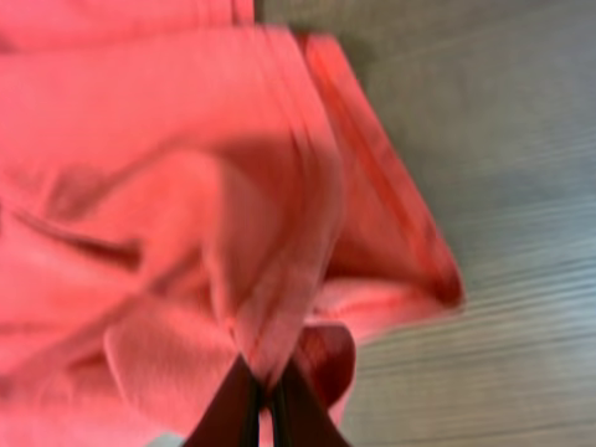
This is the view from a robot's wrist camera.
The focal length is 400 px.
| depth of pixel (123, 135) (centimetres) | 17 |
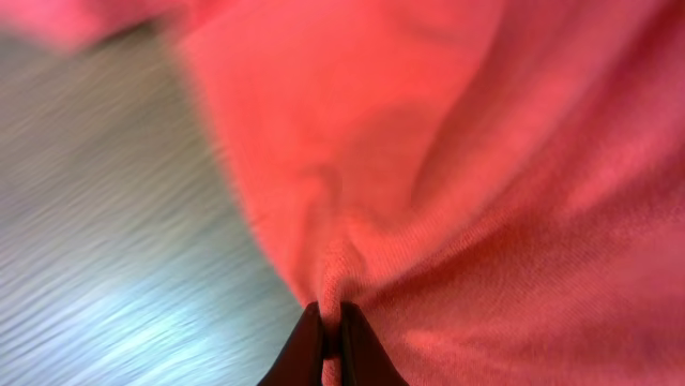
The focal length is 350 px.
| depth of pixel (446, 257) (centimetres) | 10 |
